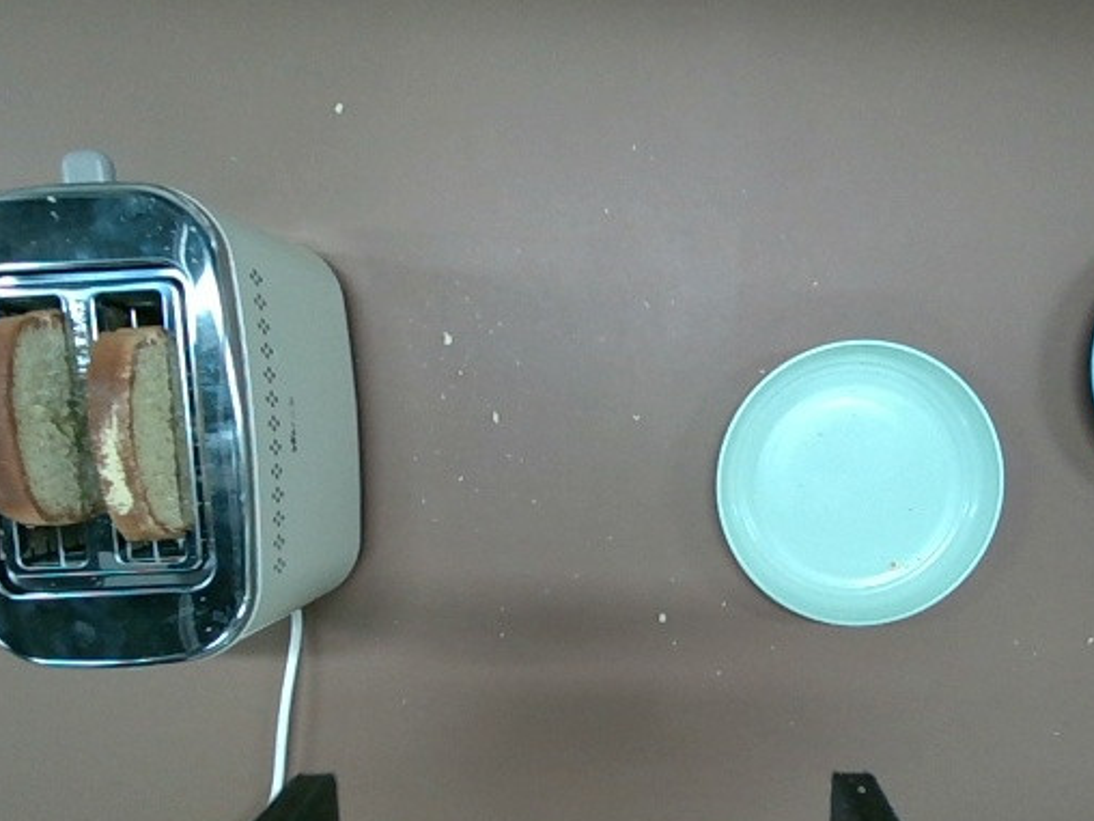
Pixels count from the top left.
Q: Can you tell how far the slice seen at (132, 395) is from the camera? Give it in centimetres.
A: About 37.9 cm
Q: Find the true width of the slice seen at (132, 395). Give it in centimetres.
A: About 4.6 cm
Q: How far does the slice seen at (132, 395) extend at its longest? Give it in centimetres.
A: About 10.1 cm
